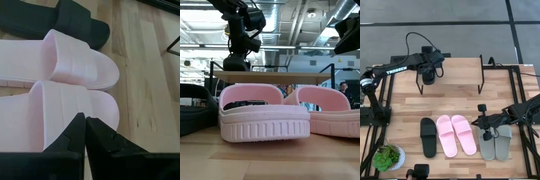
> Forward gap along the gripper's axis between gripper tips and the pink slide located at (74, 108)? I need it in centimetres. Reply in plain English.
About 8.6 cm along the axis.
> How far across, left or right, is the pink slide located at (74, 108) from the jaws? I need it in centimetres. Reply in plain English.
For the pink slide located at (74, 108): 0.5 cm left.
